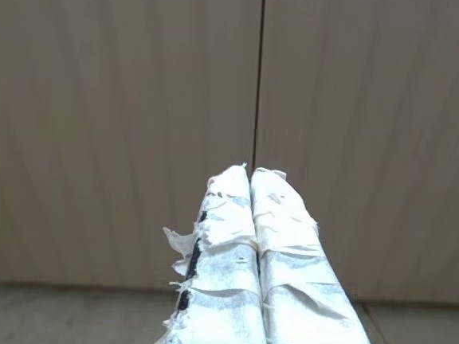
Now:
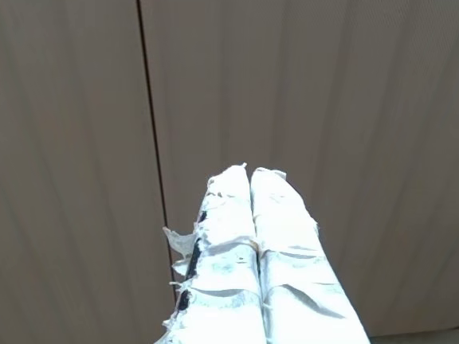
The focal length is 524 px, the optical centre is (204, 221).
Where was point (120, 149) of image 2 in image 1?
[227, 78]
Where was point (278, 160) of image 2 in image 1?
[363, 104]
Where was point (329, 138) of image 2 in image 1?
[413, 86]
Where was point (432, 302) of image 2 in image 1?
out of view
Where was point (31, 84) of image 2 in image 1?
[165, 9]
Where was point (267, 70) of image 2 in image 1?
[366, 15]
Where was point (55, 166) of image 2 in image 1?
[169, 89]
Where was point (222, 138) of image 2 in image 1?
[317, 76]
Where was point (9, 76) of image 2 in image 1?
[149, 1]
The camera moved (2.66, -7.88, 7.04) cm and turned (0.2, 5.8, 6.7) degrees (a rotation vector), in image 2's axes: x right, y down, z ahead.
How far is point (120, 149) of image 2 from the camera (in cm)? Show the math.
Match in image 1: (227, 78)
Lens distortion: small
Corrected for the turn = (227, 78) rotated by (-0.2, -5.8, -6.7) degrees = (157, 81)
Parallax in y = 81 - 149 = -68 px
Pixels from centre = 81 - 221 = -140 px
Depth = (focal length · move down - pixels from centre · move ahead) / parallax = (524 · (-7.88) - (-140) · 7.04) / (-68) = (-4129.12 - (-985.6)) / (-68) = -3143.52 / (-68) = 46.2 cm
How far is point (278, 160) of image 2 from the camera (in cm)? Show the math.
Match in image 1: (363, 104)
Lens distortion: small
Corrected for the turn = (363, 104) rotated by (-0.2, -5.8, -6.7) degrees = (293, 94)
Parallax in y = 94 - 160 = -66 px
Pixels from centre = 94 - 221 = -127 px
Depth = (focal length · move down - pixels from centre · move ahead) / parallax = (524 · (-7.88) - (-127) · 7.04) / (-66) = (-4129.12 - (-894.08)) / (-66) = -3235.04 / (-66) = 49.0 cm
